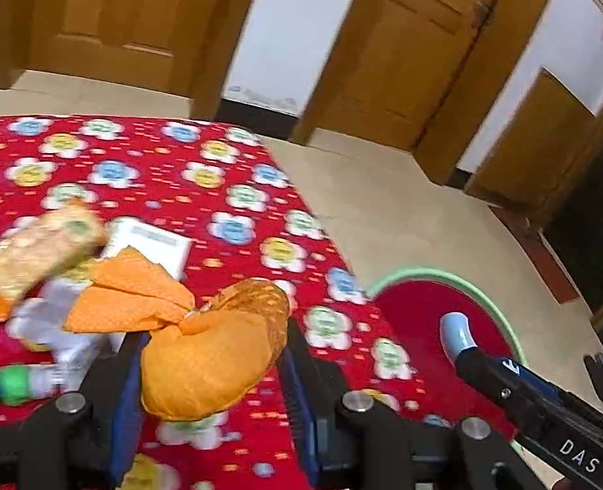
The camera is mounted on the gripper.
> How far off is point column 359, row 425 from whoever took this picture? Round it. Tell me briefly.
Approximately 7 cm.
> Find the distance between point column 502, row 177 and the camera. Round it. Tell me briefly.
Close to 223 cm.
> Depth estimate for point column 548, row 272, please. Round it. Tell me briefly.
I'd say 208 cm.
> In this picture, how far from the camera is point column 410, row 101? Round it. Tell me briefly.
202 cm, roughly.
> Figure out whether point column 82, row 281 or point column 295, row 383 is nearer the camera. Tell me briefly.
Point column 295, row 383 sits closer.
